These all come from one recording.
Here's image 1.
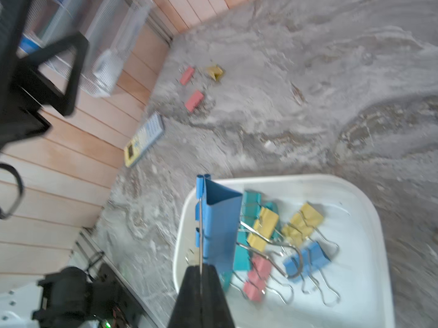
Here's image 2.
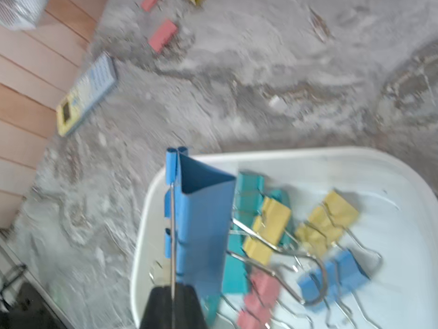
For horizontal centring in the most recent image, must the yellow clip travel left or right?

Left.

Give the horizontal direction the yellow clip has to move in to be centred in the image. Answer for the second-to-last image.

Left.

